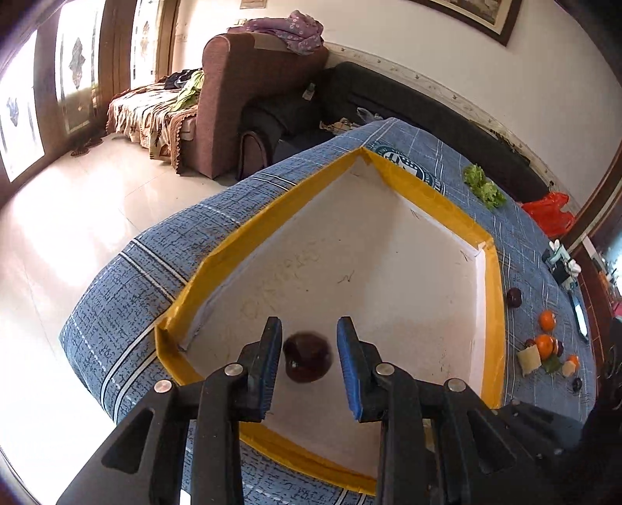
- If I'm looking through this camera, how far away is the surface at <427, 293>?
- 21.1 cm
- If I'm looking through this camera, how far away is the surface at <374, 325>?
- 17.4 cm
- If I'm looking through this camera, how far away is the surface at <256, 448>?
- 7.6 cm
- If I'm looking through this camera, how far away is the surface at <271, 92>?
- 110.8 cm
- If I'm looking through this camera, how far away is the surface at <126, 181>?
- 119.1 cm
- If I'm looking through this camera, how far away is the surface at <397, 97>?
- 117.0 cm
